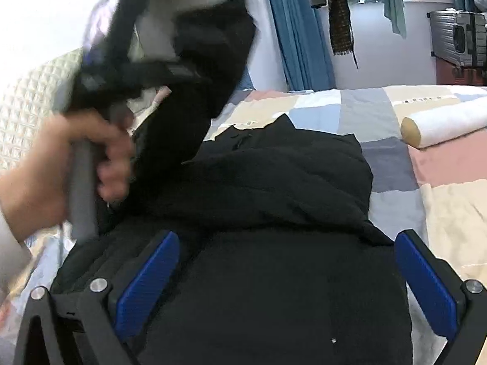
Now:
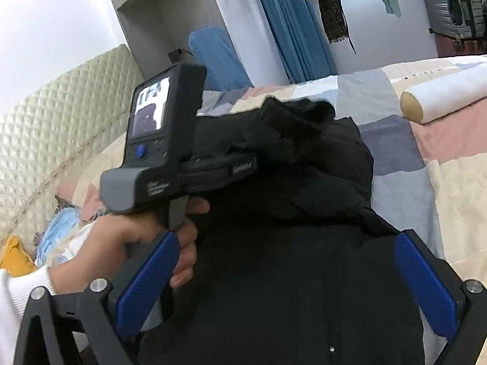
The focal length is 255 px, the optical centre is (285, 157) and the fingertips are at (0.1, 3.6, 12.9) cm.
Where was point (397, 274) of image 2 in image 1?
[392, 281]
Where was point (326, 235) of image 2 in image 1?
[329, 241]
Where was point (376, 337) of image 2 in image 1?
[374, 338]
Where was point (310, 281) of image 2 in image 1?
[313, 283]
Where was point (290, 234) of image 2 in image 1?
[294, 237]
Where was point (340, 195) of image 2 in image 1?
[341, 206]
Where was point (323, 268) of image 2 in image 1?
[325, 271]
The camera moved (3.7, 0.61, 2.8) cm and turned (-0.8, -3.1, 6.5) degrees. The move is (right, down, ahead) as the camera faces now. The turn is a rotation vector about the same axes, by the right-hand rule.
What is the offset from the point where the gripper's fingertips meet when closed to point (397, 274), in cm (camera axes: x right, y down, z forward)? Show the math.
Same point in image 1: (392, 281)
Lens distortion: too large to triangulate
Depth ≈ 20.1 cm
Right of the camera ≈ 10.3 cm
Down from the camera ≈ 10.8 cm
From the fingertips = (right, down, depth) - fingertips = (10.3, 10.8, 20.1) - (0.1, 3.6, 12.9) = (10.2, 7.2, 7.2) cm
If I closed now, would that point be between the fingertips? no
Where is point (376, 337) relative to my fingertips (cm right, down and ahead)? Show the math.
Same point in image 1: (374, 338)
Lens distortion: too large to triangulate
Depth ≈ 15.5 cm
Right of the camera ≈ 7.2 cm
Down from the camera ≈ 14.3 cm
From the fingertips = (right, down, depth) - fingertips = (7.2, 14.3, 15.5) - (0.1, 3.6, 12.9) = (7.1, 10.7, 2.6) cm
If I closed now, would that point be between the fingertips? no
